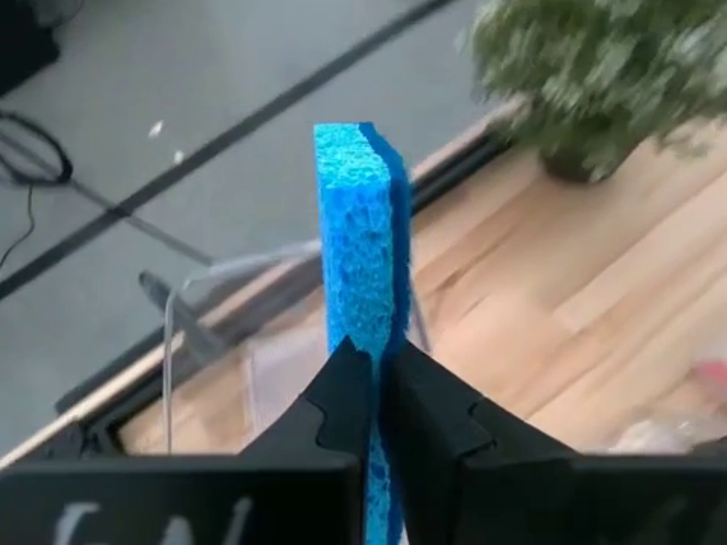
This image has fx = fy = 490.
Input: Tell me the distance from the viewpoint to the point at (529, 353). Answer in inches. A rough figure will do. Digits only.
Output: 15
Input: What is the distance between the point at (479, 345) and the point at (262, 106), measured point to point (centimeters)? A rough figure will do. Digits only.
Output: 149
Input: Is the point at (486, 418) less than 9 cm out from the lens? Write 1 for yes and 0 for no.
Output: 1
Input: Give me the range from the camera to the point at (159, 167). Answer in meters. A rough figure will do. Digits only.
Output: 1.60
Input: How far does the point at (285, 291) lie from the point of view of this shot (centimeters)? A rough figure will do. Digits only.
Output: 40
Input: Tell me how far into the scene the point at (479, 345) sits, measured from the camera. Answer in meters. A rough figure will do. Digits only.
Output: 0.38
